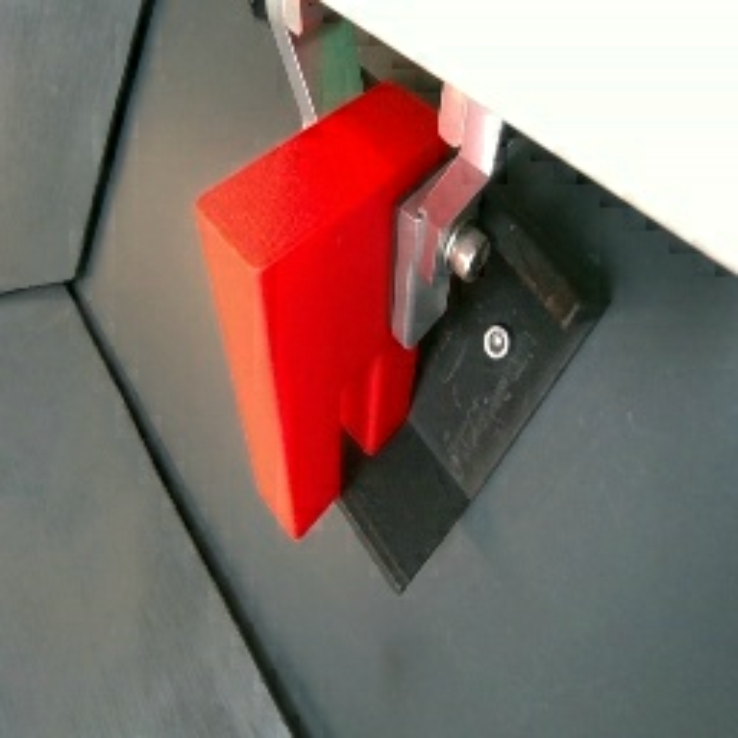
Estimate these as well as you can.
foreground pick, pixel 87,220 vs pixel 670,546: pixel 670,546
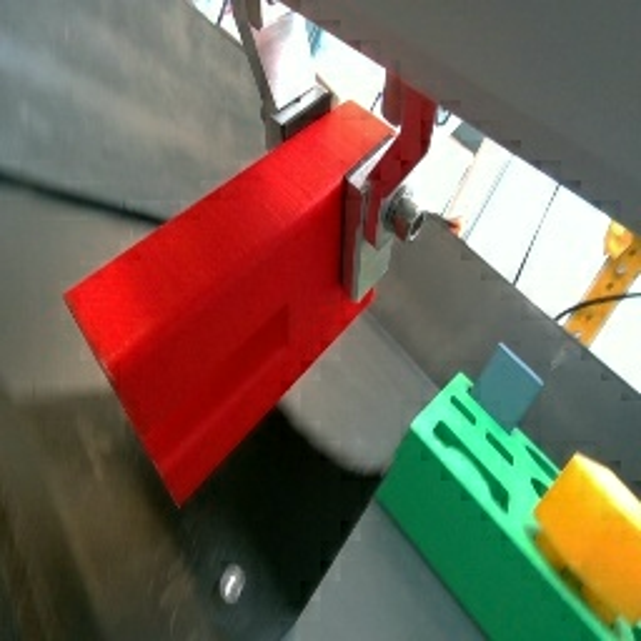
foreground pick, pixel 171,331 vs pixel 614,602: pixel 171,331
